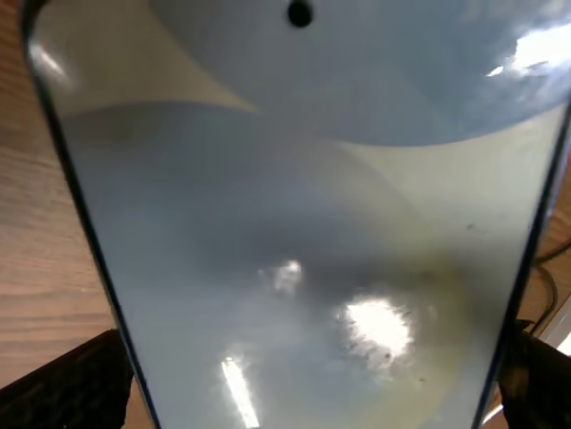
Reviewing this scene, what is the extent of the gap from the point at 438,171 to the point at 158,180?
4.5cm

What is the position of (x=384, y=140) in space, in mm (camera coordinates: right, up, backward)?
(15, 12, -60)

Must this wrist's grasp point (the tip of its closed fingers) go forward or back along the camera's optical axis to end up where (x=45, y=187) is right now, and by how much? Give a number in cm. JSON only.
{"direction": "forward", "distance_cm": 10.3}

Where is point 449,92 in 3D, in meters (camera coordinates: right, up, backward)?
(0.024, 0.018, -0.056)

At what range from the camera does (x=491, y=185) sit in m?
0.06

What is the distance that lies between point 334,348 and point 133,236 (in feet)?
0.15

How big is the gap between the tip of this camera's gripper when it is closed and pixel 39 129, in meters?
0.17

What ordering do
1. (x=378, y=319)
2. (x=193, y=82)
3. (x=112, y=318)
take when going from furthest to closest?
(x=112, y=318) → (x=378, y=319) → (x=193, y=82)

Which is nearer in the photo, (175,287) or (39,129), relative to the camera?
(175,287)

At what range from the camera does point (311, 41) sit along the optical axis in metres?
0.05

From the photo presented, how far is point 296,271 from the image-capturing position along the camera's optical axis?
0.236ft

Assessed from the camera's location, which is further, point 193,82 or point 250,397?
point 250,397

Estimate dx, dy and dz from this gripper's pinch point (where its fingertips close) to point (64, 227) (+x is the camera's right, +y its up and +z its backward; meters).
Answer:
(-0.122, 0.027, -0.117)

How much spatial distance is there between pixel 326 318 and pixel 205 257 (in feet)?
0.09

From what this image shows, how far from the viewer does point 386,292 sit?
7.4 centimetres

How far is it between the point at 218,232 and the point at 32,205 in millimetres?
177

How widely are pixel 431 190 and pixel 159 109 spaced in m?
0.04

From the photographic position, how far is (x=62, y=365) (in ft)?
0.26

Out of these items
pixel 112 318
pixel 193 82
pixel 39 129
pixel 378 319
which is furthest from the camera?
pixel 112 318

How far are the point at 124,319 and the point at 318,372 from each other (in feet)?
0.14

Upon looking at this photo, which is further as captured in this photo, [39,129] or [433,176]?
[39,129]

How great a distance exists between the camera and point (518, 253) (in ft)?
0.23

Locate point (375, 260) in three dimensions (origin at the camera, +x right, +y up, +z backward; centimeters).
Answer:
(1.7, -0.8, -7.1)

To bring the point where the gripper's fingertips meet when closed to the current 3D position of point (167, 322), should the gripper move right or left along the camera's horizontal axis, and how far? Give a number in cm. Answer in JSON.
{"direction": "left", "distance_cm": 2.7}

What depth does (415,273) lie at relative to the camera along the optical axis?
0.07 m

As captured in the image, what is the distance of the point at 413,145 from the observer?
0.197 feet

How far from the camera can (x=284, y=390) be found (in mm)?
88
